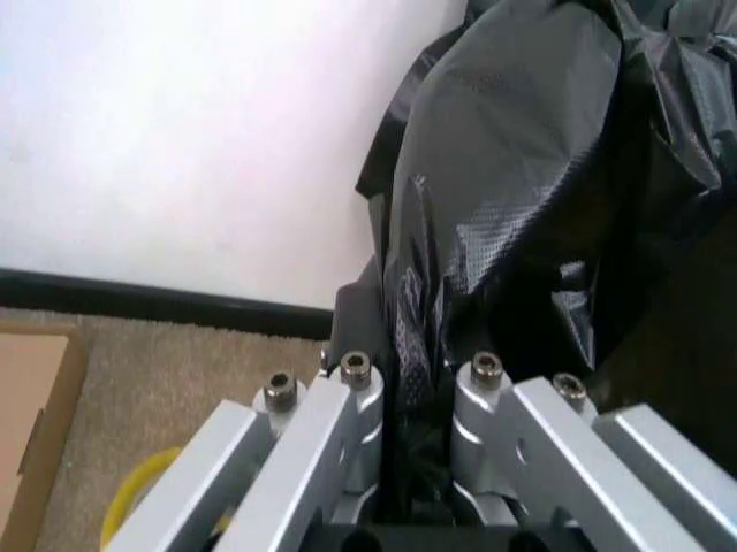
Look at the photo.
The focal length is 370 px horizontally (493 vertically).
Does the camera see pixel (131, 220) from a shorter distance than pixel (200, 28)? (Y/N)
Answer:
N
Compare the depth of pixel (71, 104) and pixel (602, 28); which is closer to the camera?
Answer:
pixel (602, 28)
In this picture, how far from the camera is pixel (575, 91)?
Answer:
11.2 cm
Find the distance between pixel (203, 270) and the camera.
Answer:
49.1 cm
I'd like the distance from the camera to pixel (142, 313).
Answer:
50.9 cm
